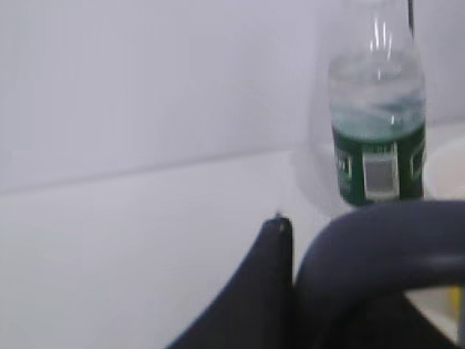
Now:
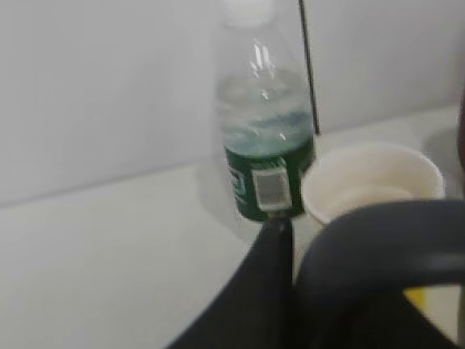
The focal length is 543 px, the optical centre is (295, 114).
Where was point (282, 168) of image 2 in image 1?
[394, 155]
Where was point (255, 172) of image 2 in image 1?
[365, 156]
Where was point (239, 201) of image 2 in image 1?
[344, 187]
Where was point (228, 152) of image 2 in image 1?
[337, 134]
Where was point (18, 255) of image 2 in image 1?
[119, 225]
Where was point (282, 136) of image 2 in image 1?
[396, 121]
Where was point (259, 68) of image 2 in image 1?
[376, 46]
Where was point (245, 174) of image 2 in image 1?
[354, 158]
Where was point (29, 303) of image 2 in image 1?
[130, 272]
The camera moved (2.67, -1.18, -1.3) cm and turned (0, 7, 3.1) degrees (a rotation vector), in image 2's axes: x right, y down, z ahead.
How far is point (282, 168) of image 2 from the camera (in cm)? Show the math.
Match in image 1: (394, 155)
Lens distortion: small
Corrected for the turn = (394, 155) rotated by (0, -7, -3.1) degrees = (329, 151)
Shift in x = 329 - 282 = 47 px
Pixels from centre = 329 - 295 = 34 px
Depth = (focal length * move right - pixels from centre * move ahead) / shift = (543 * 2.67 - 34 * (-1.3)) / 47 = (1449.81 - (-44.2)) / 47 = 1494.01 / 47 = 31.8 cm
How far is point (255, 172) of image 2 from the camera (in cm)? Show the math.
Match in image 1: (365, 156)
Lens distortion: small
Corrected for the turn = (365, 156) rotated by (0, -7, -3.1) degrees = (300, 154)
Shift in x = 300 - 255 = 45 px
Pixels from centre = 300 - 295 = 5 px
Depth = (focal length * move right - pixels from centre * move ahead) / shift = (543 * 2.67 - 5 * (-1.3)) / 45 = (1449.81 - (-6.5)) / 45 = 1456.31 / 45 = 32.4 cm
